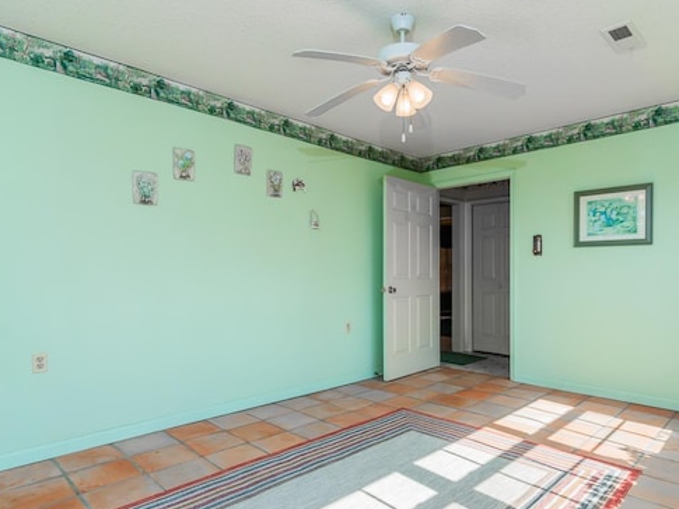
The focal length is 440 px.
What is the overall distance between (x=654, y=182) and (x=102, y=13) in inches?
155

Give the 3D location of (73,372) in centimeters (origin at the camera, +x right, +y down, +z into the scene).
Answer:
(-160, 72, 271)

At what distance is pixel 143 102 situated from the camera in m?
3.03

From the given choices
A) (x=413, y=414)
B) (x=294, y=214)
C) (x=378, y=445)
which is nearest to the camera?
(x=378, y=445)

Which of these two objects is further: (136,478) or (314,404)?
(314,404)

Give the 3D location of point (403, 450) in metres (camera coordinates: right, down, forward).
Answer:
(0.40, 1.20, 2.60)

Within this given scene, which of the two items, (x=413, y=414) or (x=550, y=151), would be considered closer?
(x=413, y=414)

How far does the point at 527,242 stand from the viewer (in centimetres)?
416

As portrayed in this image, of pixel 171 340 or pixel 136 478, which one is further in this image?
pixel 171 340

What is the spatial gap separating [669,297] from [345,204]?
9.37 ft

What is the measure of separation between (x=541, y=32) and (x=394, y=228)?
2335 millimetres

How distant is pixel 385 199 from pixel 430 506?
115 inches

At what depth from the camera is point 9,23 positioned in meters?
2.47

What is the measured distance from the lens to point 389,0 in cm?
210

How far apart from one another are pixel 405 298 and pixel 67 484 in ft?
10.3

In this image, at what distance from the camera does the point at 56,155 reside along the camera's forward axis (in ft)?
8.85

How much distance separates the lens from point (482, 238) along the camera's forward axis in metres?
5.92

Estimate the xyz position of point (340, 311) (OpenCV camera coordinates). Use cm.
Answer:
(2, 55, 422)

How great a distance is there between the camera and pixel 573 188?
3.84 meters

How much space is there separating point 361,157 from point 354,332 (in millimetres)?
1772

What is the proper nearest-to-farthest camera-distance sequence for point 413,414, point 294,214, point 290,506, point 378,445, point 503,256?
point 290,506, point 378,445, point 413,414, point 294,214, point 503,256

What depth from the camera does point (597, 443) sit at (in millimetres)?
2643

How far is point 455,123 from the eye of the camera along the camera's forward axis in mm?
3836
